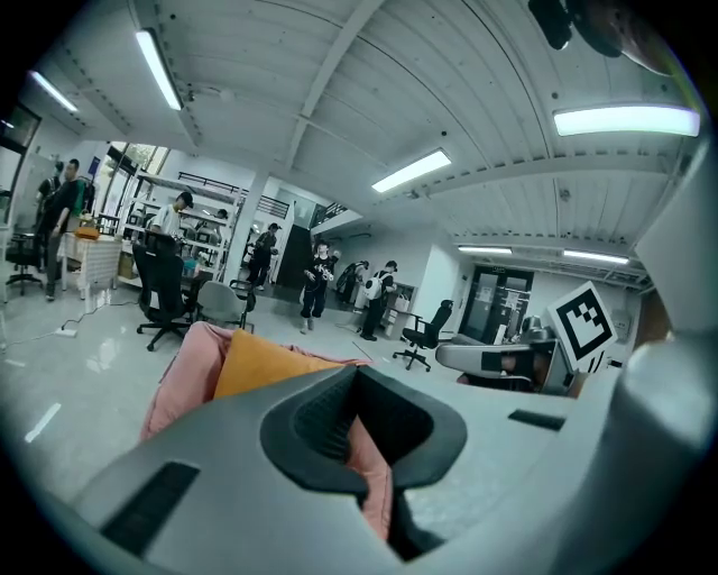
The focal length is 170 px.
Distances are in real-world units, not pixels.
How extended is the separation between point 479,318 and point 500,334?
3879 mm

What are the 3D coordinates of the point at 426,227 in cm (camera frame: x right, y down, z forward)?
(169.6, -140.1, 383.4)

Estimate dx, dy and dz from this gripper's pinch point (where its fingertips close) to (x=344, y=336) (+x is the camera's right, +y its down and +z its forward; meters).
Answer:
(-0.240, 0.929, 3.035)

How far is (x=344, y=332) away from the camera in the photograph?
10.896 ft

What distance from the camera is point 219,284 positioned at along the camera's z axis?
1209 millimetres

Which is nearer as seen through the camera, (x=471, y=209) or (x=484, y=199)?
(x=484, y=199)

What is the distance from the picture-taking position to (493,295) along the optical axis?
4.399m

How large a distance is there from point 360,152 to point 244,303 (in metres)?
2.432

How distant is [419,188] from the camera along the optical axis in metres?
2.519

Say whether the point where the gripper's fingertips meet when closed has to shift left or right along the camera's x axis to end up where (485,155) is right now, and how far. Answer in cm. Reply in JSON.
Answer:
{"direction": "right", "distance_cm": 144.5}

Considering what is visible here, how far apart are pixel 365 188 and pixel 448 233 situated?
2392 millimetres

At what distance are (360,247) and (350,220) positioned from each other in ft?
4.287

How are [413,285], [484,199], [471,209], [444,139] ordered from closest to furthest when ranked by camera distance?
[444,139], [484,199], [471,209], [413,285]

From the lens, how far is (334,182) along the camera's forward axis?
10.098 feet

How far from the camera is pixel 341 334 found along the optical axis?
319.7cm

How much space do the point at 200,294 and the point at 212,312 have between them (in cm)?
21.7

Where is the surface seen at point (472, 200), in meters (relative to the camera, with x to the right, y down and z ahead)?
(1.894, -1.385, 2.289)

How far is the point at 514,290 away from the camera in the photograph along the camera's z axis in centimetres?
389.0

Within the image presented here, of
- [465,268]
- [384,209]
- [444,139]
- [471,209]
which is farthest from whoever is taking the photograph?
[465,268]

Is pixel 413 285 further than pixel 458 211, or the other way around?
pixel 413 285

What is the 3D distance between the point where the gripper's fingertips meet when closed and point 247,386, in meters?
0.376

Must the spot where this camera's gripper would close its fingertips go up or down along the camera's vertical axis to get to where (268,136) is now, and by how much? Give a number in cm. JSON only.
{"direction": "up", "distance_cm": 231.8}

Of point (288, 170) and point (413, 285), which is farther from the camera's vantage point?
point (413, 285)

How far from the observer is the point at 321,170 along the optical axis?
2715mm

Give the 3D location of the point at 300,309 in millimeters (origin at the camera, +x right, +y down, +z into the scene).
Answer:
(-1205, 518, 3458)

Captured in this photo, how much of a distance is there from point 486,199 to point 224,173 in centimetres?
871.7

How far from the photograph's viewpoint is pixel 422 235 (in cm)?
389.1
